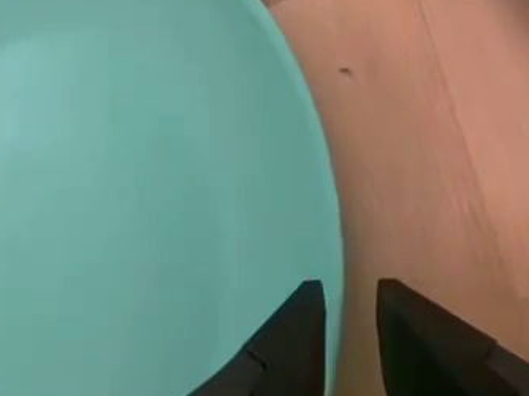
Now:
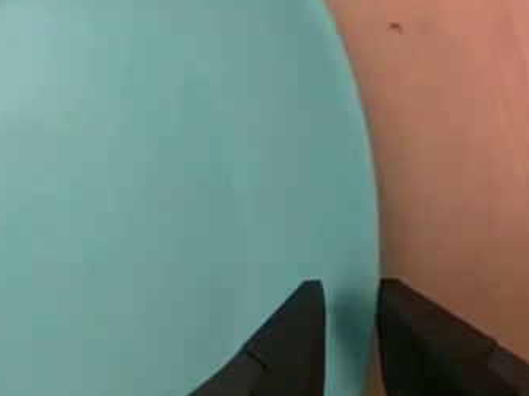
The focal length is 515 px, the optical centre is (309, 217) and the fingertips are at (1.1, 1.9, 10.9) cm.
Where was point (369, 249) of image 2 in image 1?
[335, 259]
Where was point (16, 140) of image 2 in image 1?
[8, 171]
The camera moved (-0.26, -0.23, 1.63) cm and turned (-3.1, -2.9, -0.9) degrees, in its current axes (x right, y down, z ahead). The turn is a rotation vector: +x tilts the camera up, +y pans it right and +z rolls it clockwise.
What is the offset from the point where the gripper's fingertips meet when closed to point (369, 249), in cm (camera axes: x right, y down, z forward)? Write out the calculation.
Match in image 1: (335, 259)
Lens distortion: small, but there's too little parallax to triangulate reliably
Estimated depth ≈ 11.0 cm
Right of the camera = (x - centre x) × depth / focal length = (369 - 309) × 11.0 / 515 = 1.3 cm
Down from the camera = (y - centre y) × depth / focal length = (249 - 217) × 11.0 / 515 = 0.7 cm
From the fingertips = (right, down, depth) - fingertips = (1.3, 0.7, 11.0) - (1.1, 1.9, 10.9) = (0.2, -1.2, 0.1) cm
Between the fingers? maybe
